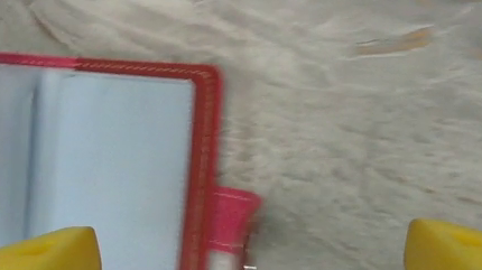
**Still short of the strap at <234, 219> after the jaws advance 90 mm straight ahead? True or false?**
false

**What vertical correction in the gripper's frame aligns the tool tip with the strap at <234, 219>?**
down: 35 mm

